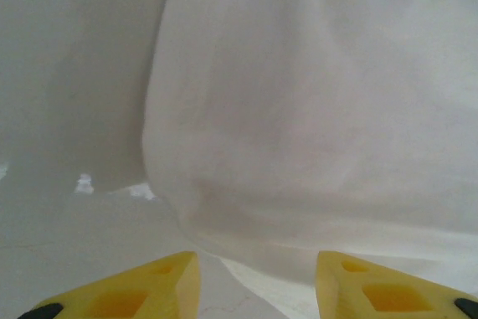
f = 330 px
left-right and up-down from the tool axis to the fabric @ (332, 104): right: 29 millimetres, up: 31 millimetres
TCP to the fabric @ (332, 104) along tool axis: 52 millimetres
